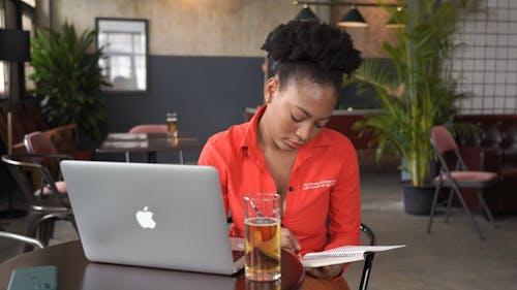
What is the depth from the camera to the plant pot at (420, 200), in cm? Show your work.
Edges: (402, 200), (433, 200)
Physical size across the view ≈ 28.7 cm
Size in the image = 433 − 402 = 31 px
Focal length ≈ 580 px
Distance from the camera = focal length × physical size ÷ size in the image = 580 × 28.7 ÷ 31 = 537.0 cm
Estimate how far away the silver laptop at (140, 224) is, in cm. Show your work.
Edges: (61, 162), (242, 267)
Physical size across the view ≈ 43.3 cm
Size in the image = √((242 − 61)² + (267 − 162)²) = 209 px
Distance from the camera = focal length × physical size ÷ size in the image = 580 × 43.3 ÷ 209 = 120.2 cm
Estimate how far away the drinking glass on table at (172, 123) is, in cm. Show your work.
Edges: (172, 112), (172, 137)
Physical size across the view ≈ 21.5 cm
Size in the image = 137 − 112 = 25 px
Distance from the camera = focal length × physical size ÷ size in the image = 580 × 21.5 ÷ 25 = 498.8 cm
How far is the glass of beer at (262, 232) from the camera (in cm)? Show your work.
Edges: (262, 192), (263, 282)
Physical size across the view ≈ 18.7 cm
Size in the image = √((263 − 262)² + (282 − 192)²) = 90 px
Distance from the camera = focal length × physical size ÷ size in the image = 580 × 18.7 ÷ 90 = 120.5 cm
